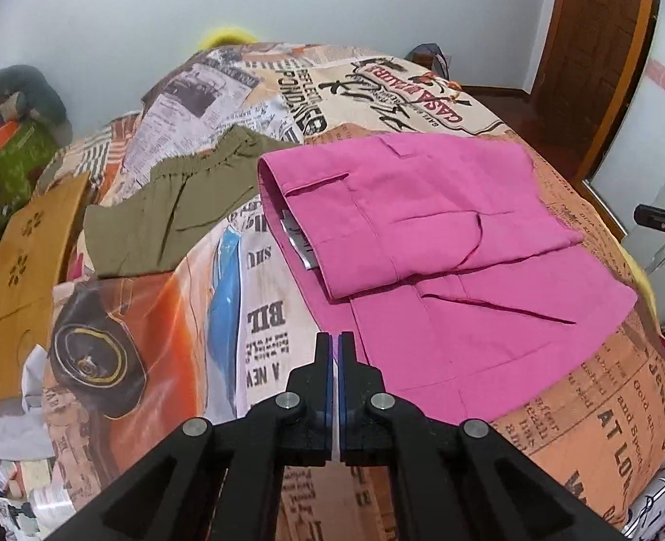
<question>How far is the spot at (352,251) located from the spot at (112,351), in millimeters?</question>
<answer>About 255 mm.</answer>
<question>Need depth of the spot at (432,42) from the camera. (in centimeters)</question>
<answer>About 129.5 cm.</answer>
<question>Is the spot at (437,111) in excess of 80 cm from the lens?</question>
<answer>No.</answer>
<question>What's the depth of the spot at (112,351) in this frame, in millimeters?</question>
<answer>About 231 mm.</answer>
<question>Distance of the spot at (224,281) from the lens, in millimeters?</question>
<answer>About 232 mm.</answer>
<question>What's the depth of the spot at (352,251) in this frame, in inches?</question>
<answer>About 7.4 in.</answer>
